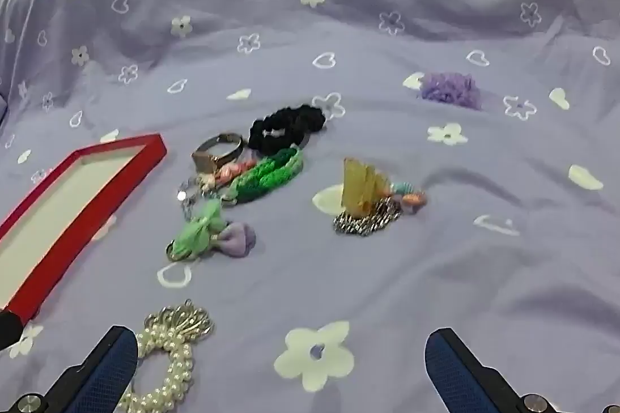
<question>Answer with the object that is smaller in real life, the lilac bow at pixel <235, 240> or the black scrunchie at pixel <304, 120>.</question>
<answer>the lilac bow</answer>
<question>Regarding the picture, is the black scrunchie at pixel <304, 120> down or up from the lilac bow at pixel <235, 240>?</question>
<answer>up</answer>
